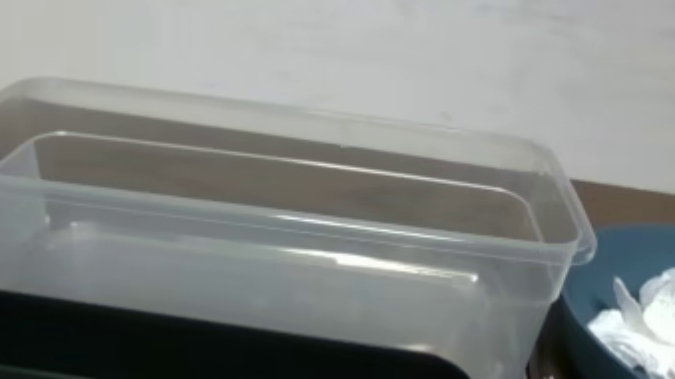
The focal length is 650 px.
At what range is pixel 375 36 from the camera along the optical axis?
58.6cm

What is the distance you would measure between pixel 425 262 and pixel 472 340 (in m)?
0.052

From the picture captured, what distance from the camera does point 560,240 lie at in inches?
12.25

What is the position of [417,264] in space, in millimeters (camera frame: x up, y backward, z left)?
(-34, -287, -36)

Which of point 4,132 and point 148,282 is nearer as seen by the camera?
point 148,282

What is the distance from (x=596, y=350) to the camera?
315 mm

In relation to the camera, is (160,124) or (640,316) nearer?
(640,316)

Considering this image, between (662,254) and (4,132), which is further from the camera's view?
(662,254)

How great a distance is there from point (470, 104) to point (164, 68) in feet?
0.944

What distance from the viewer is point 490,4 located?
0.562 m

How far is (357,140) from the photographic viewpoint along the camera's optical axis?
0.399 m

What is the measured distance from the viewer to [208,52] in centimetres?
61.0

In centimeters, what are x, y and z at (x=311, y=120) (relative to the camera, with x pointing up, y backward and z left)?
(4.1, -39.9, 1.6)

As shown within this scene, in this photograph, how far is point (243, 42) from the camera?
1.977 ft

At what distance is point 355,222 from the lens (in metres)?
0.281

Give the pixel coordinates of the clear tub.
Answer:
(241, 228)

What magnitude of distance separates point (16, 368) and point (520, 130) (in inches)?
18.07

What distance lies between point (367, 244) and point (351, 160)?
12.7cm
